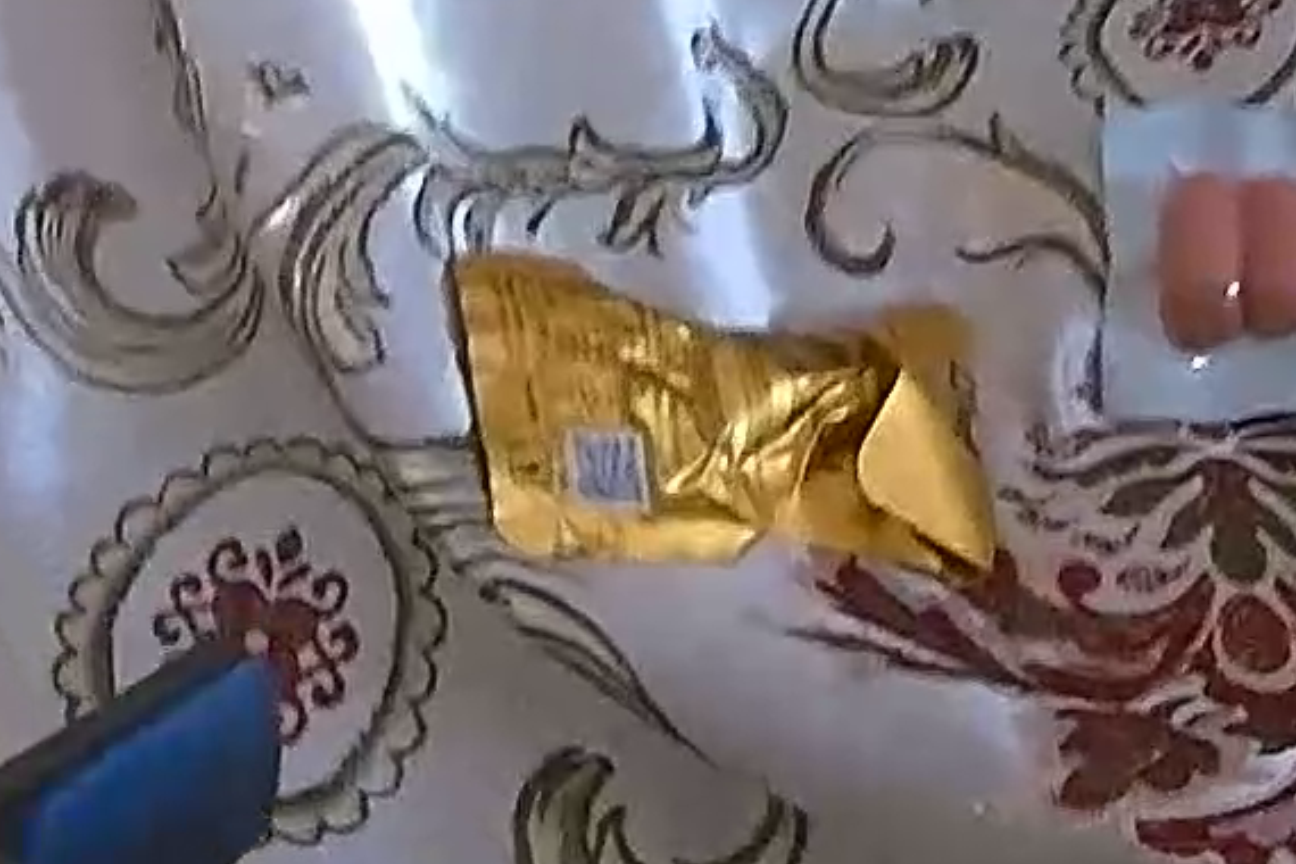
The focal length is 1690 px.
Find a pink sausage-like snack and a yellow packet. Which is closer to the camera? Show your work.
Pink sausage-like snack: at (1203, 226), depth: about 33.3 cm
Yellow packet: at (635, 433), depth: about 27.6 cm
Compare the depths: 27.6 < 33.3
Answer: yellow packet
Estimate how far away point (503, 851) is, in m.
0.240
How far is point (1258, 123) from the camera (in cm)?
34.2
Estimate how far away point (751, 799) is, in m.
0.245
